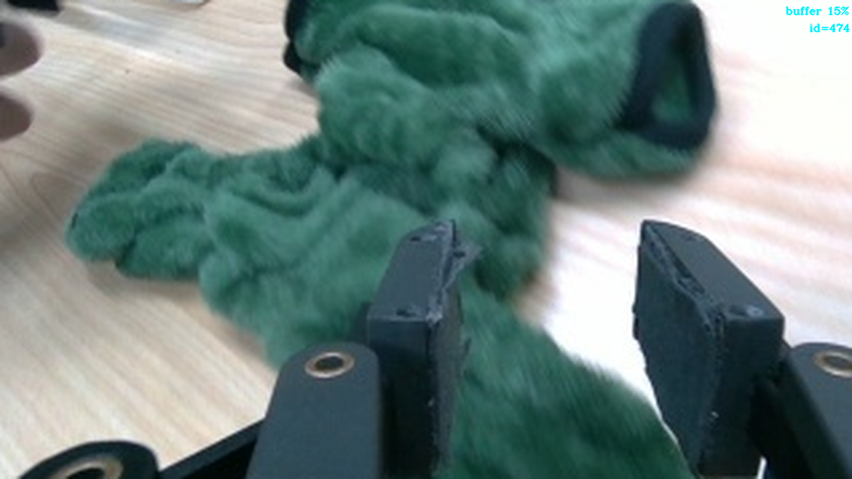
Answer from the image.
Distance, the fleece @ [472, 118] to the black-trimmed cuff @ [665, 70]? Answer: About 60 mm
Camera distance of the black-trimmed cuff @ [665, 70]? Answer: About 175 mm
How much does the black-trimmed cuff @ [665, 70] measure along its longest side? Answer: About 43 mm
